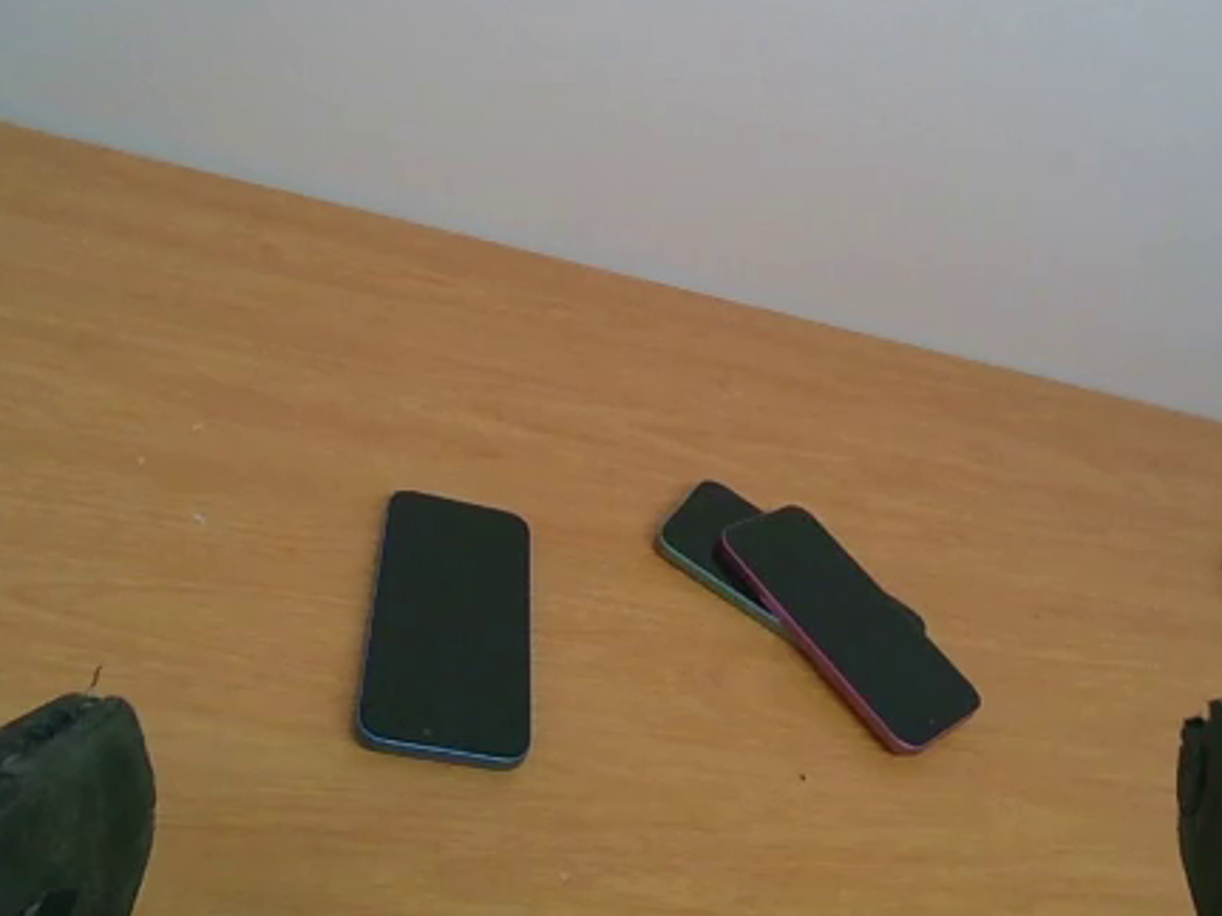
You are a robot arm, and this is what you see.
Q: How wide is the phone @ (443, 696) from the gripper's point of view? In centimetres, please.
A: 7.0 cm
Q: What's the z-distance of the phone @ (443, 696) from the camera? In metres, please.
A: 0.452 m
